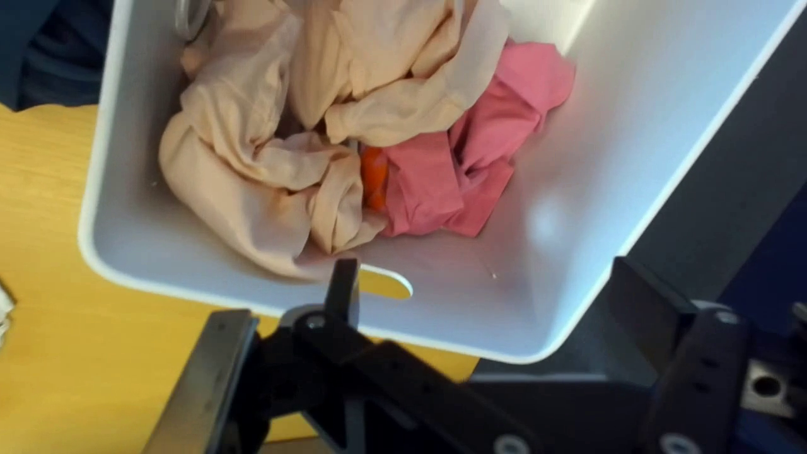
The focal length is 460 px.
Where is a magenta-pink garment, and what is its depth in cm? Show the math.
Position in the image: (429, 182)
Edges: (388, 218), (574, 73)
Size in pixels = sqrt((574 - 388)^2 + (218 - 73)^2) = 236 px
Real size: about 17.8 cm
Distance = focal length * real size / size in pixels = 460 * 17.8 / 236 = 34.7 cm
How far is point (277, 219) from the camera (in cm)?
29.0
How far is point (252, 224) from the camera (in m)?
0.278
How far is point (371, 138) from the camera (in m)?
0.320
